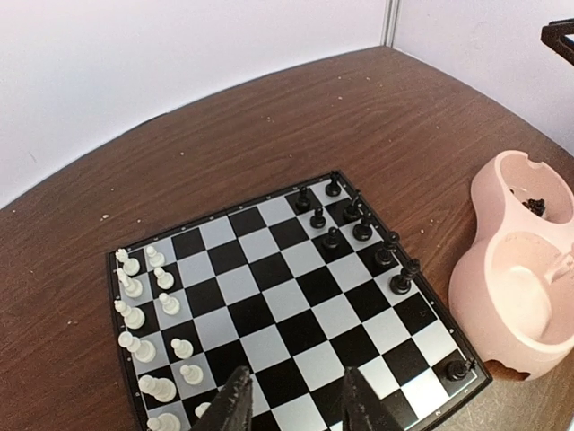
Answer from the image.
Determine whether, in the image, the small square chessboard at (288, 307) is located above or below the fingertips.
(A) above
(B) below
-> (A) above
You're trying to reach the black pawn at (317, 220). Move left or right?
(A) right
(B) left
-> (A) right
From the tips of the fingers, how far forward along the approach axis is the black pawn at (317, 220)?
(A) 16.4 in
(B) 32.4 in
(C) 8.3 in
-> (C) 8.3 in
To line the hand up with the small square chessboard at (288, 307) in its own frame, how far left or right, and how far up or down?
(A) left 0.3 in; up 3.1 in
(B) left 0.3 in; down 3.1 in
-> (B) left 0.3 in; down 3.1 in
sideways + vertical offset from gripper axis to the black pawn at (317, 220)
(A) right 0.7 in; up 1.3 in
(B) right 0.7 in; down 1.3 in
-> (B) right 0.7 in; down 1.3 in
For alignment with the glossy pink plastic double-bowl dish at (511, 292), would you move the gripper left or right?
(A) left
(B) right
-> (B) right
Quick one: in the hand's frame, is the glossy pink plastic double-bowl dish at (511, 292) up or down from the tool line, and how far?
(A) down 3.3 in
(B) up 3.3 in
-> (A) down 3.3 in
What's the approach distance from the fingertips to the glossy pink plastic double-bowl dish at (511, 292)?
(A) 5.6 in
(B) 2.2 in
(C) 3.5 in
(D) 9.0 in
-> (A) 5.6 in
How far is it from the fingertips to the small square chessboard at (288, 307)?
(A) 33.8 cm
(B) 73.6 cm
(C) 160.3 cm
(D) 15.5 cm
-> (D) 15.5 cm
